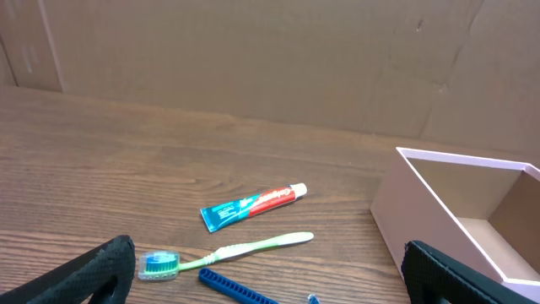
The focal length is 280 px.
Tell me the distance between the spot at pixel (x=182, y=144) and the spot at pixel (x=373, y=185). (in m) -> Just about 0.329 metres.
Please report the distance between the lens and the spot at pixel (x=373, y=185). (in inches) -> Depth: 17.6 inches.
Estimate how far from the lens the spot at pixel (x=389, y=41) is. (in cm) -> Looks like 53.7 centimetres.
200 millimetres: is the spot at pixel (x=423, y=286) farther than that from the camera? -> nope
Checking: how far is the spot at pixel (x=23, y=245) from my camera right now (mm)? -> 267 millimetres from the camera.
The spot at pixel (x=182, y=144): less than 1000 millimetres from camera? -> yep
